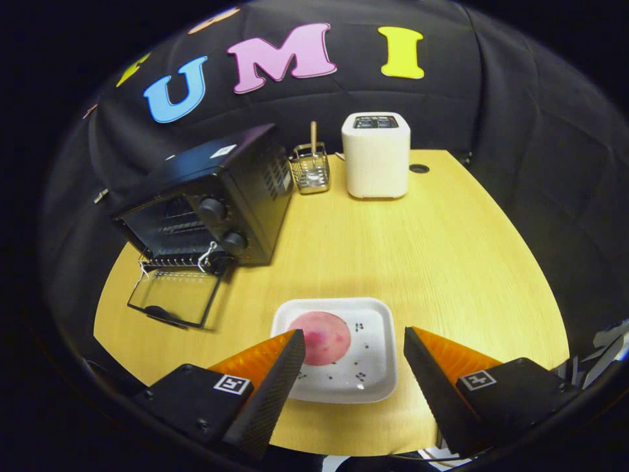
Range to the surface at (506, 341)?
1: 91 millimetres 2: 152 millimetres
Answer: 2
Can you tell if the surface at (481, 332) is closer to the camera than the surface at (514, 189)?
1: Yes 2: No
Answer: 1
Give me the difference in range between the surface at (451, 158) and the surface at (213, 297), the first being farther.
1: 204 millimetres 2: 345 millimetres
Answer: 1
